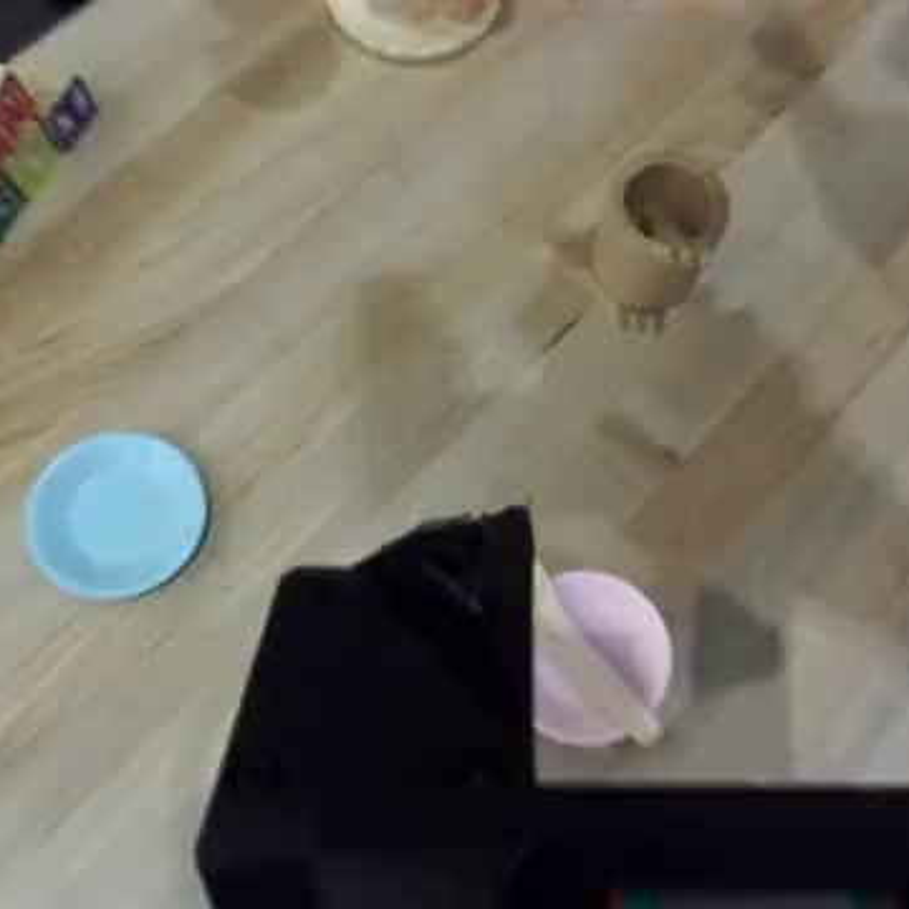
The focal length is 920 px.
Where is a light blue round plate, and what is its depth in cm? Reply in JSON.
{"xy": [119, 493], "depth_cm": 42.7}
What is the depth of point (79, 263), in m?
0.459
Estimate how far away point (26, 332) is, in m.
0.447
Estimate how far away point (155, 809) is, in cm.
39.7
